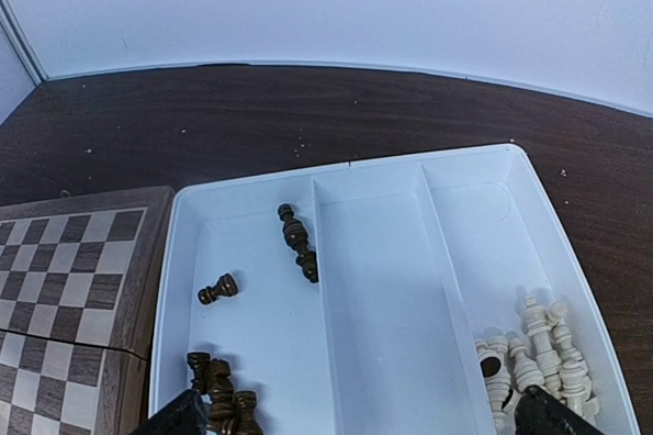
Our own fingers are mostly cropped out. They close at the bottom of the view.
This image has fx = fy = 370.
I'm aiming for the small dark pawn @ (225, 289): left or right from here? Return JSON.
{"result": "left"}

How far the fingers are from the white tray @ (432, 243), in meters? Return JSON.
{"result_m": 0.181}

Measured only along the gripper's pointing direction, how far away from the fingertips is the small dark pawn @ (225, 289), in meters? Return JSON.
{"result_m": 0.137}

